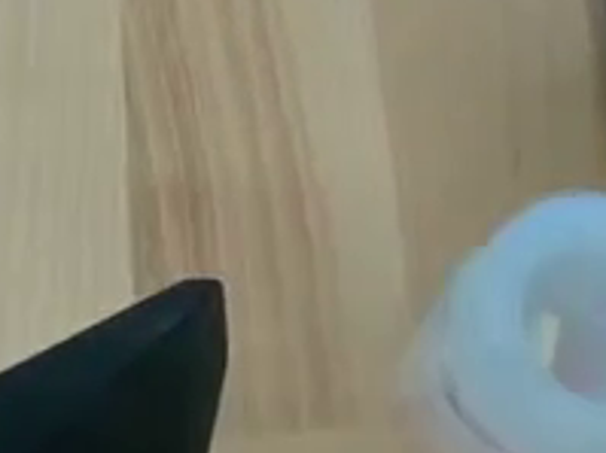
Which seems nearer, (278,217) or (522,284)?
(522,284)

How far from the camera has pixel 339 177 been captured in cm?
18.3

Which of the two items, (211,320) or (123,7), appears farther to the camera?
(123,7)

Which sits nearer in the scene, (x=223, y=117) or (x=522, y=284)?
(x=522, y=284)

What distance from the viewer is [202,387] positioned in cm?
10.3

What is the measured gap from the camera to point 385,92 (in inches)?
7.44

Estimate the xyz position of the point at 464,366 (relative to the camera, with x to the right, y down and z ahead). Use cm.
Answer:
(2.0, 1.7, 12.0)

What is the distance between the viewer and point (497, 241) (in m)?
0.118

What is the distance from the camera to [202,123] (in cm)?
18.5

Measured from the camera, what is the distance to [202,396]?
103mm

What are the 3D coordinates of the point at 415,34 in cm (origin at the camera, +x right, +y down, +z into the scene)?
(2.3, -3.8, 19.3)

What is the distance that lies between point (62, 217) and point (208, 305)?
0.080 m

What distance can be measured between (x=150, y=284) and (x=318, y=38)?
0.057 metres

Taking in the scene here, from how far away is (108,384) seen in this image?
83mm

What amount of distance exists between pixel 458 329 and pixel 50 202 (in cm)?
8.7

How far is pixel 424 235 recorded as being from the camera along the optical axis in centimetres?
18.1

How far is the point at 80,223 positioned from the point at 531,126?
0.280 ft

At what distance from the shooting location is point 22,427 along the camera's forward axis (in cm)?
7.7

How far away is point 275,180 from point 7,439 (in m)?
0.112

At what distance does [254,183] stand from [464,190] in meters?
0.039

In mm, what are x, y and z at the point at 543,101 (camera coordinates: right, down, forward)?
(48, -25, 190)
